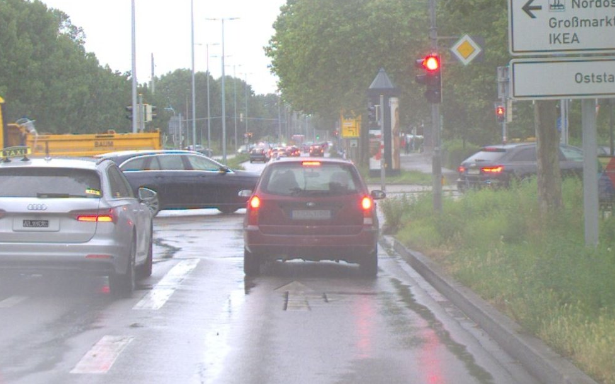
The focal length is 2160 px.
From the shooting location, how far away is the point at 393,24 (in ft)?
88.4

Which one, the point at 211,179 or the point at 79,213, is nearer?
the point at 79,213

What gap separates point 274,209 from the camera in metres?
26.3

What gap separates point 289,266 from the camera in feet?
88.9

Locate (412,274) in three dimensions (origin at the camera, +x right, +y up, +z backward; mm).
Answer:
(1319, -1025, -27024)

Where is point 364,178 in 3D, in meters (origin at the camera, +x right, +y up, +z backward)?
(0.71, 0.16, -26.75)

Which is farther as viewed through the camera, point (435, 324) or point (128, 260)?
point (435, 324)

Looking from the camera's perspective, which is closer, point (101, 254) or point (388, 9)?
point (101, 254)

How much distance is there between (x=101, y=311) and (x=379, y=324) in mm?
5227

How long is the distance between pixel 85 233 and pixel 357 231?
4.98 meters

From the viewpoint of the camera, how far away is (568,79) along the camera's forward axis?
2679 centimetres

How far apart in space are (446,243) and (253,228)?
13.9 ft

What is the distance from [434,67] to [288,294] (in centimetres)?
336

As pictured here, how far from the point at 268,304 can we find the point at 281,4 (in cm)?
372

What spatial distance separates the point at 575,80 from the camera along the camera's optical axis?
26767 millimetres

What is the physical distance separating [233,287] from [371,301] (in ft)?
5.71

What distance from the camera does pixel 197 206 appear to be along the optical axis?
27.0 metres

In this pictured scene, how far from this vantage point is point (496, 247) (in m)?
27.3

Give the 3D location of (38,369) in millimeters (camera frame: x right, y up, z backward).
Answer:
(-2783, -1822, -22353)

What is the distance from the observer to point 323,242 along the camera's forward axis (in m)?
26.2

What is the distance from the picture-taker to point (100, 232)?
22.4 metres
